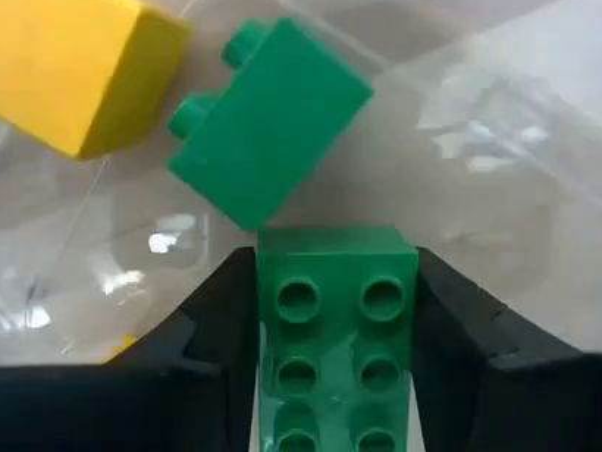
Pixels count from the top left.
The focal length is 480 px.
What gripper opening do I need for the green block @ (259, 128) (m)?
0.019 m

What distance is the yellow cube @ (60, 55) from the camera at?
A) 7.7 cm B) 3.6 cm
A

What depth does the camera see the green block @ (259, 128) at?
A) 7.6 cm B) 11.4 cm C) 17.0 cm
A

